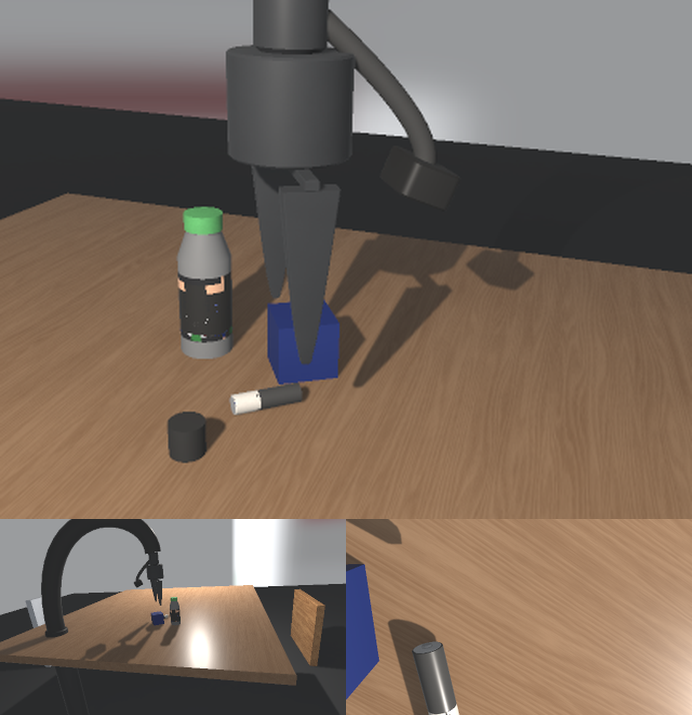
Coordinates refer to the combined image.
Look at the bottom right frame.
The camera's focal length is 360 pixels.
Input: More than 38 centimetres between the camera and the battery @ (x=438, y=692)? Reply YES or NO.
Output: NO
Input: What is the distance between the camera and pixel (x=668, y=533)? Give it in cm.
Output: It's roughly 16.0 centimetres from the lens.
Input: Estimate the distance between the camera and pixel (x=417, y=632). Give it in cm.
Output: The camera is 17.0 centimetres from pixel (x=417, y=632).
Input: In this picture, how far from the camera is pixel (x=544, y=619)? Give it in cm.
Output: Looks like 17.0 centimetres.
Input: Estimate the real-world distance between the battery @ (x=438, y=692) and pixel (x=488, y=527). Give it in cm.
Output: Best guess: 7.7 centimetres.
